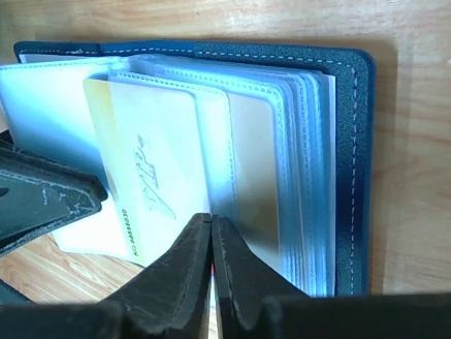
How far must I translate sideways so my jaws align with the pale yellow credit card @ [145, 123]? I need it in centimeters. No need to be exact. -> Left by 2 cm
